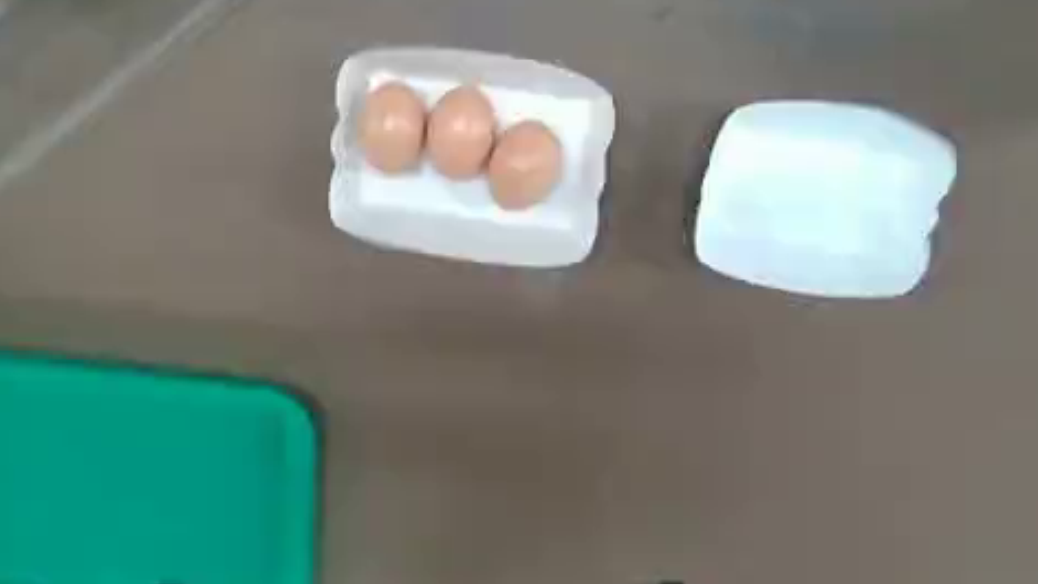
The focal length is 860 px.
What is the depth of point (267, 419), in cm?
62.7
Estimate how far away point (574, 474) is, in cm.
63.8
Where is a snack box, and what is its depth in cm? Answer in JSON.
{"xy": [823, 199], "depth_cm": 54.8}
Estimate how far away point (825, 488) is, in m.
0.630
